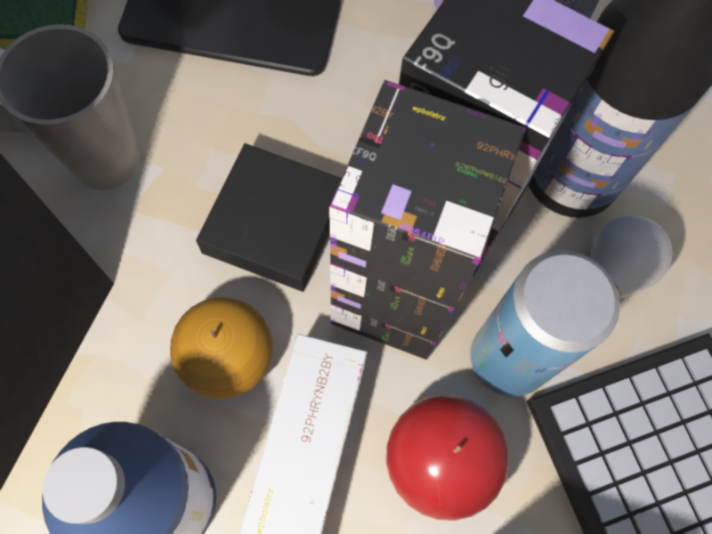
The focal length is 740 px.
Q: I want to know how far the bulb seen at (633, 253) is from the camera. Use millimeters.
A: Roughly 469 mm.
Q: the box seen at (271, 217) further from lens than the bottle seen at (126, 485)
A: Yes
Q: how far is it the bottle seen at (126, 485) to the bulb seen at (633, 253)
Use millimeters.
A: About 327 mm, straight-line.
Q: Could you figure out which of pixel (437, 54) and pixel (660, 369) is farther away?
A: Pixel (660, 369), by depth.
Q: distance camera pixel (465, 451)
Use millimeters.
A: I'd say 407 mm.
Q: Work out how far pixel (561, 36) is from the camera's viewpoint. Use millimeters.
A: Maybe 350 mm.
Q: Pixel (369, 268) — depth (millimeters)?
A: Maybe 370 mm.
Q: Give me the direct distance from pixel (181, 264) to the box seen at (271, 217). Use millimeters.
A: My estimate is 72 mm.
